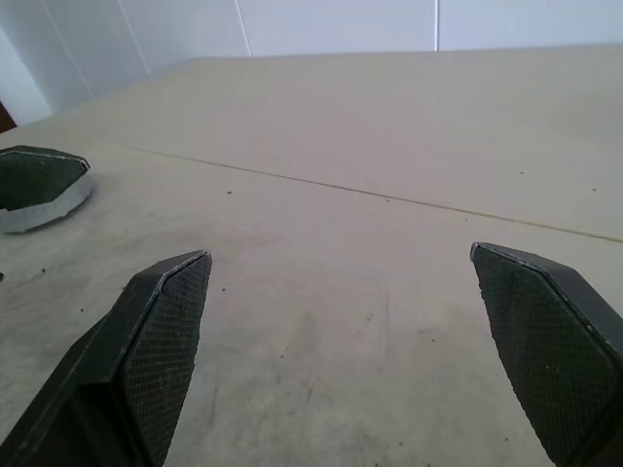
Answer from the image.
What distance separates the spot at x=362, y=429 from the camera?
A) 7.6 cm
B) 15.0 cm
B
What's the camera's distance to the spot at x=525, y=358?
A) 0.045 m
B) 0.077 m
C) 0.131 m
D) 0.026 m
B
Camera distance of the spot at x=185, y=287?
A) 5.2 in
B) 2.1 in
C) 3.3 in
C
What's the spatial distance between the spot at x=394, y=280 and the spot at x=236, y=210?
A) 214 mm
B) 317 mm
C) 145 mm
C
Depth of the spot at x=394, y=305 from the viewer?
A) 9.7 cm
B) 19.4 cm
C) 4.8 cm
B
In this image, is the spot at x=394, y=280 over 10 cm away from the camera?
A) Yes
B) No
A
